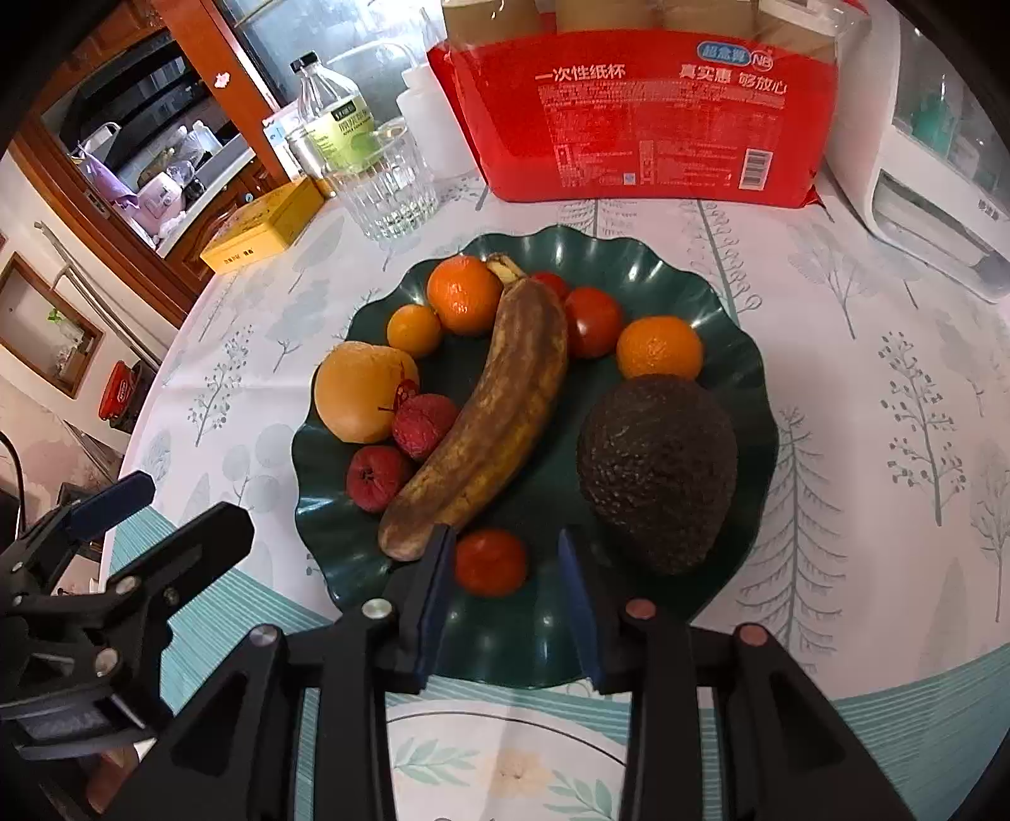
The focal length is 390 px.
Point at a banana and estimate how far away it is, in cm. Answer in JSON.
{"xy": [499, 425], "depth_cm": 15.2}
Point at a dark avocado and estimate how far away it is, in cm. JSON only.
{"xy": [657, 446], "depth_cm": 11.6}
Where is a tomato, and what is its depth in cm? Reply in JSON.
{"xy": [489, 557], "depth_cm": 14.9}
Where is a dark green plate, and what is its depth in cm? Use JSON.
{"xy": [513, 642], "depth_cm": 13.9}
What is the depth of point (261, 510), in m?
0.219
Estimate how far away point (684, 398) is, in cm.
11.8
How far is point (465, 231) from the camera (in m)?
0.279
